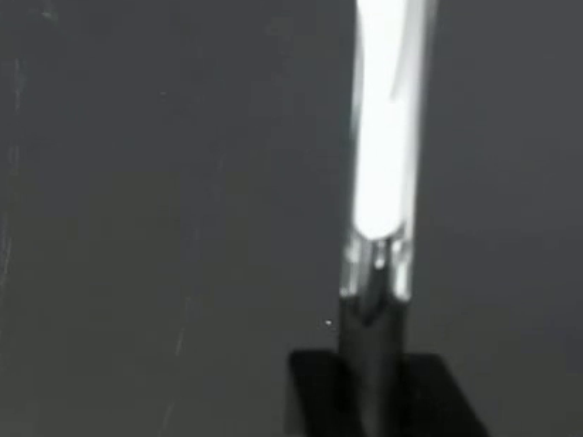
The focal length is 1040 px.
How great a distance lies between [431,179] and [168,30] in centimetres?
10.6

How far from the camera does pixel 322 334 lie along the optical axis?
44.4cm

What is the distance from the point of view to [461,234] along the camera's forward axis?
38.9 cm

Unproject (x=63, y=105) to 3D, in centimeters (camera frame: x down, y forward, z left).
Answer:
(-3.9, 35.9, 7.9)

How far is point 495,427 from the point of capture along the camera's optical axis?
484mm

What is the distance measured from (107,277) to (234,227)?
0.219 ft

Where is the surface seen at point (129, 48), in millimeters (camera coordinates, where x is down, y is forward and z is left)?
(-55, 338, 53)

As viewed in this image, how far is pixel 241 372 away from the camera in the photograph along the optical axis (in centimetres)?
47.3

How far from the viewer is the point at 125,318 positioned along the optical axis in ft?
1.481

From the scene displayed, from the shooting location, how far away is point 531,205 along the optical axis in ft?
1.230

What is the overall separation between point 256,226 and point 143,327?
8.9cm

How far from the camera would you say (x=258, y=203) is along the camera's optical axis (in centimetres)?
38.6

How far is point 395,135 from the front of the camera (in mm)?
148

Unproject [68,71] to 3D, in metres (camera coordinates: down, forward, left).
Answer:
(-0.049, 0.347, 0.075)

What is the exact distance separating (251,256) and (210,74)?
0.091 metres

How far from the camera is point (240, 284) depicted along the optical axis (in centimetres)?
42.4
